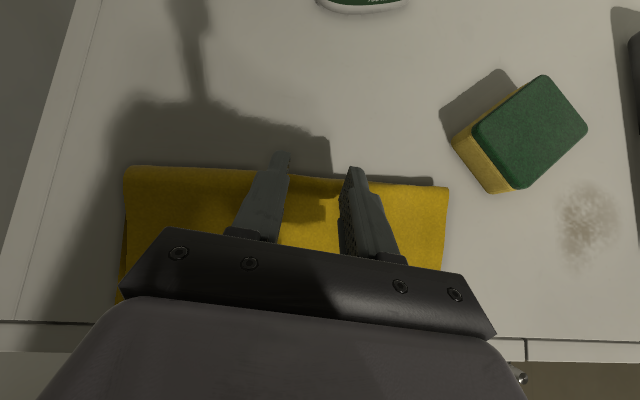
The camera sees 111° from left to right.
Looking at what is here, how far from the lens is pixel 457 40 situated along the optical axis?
8.91 inches

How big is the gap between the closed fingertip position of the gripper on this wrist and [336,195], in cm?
2.7

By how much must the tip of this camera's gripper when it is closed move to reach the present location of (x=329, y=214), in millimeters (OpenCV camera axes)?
(10, 27, 19)

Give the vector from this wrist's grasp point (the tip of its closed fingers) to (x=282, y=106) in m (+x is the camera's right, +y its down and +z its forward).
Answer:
(-0.029, -0.064, 0.037)

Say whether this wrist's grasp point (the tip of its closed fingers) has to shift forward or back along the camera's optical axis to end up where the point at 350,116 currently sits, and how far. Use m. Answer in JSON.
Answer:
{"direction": "forward", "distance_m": 0.045}

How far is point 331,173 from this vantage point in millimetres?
188

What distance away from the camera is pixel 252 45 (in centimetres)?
19.4

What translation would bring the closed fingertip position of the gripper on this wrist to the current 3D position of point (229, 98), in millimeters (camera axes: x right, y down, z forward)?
(-72, -68, 32)

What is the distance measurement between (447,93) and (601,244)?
0.684 ft

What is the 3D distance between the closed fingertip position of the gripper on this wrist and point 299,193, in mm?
22

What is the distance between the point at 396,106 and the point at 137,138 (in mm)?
215

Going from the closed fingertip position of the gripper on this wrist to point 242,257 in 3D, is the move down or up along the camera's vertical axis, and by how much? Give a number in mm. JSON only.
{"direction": "down", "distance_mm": 31}

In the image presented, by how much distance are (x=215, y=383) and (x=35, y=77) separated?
1.465ft

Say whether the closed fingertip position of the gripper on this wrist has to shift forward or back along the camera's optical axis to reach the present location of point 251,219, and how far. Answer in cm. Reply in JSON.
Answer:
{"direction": "back", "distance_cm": 6.7}

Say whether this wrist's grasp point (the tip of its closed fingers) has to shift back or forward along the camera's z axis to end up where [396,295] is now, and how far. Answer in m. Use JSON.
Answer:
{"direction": "back", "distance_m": 0.090}

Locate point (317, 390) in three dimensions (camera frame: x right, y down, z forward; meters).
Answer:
(0.000, 0.035, 0.041)

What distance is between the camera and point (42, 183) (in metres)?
0.157

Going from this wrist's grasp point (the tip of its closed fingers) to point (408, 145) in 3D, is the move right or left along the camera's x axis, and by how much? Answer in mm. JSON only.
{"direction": "right", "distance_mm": 82}

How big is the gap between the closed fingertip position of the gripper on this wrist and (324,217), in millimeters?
35

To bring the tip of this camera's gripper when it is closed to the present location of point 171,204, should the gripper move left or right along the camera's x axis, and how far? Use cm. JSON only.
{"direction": "left", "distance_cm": 10.0}
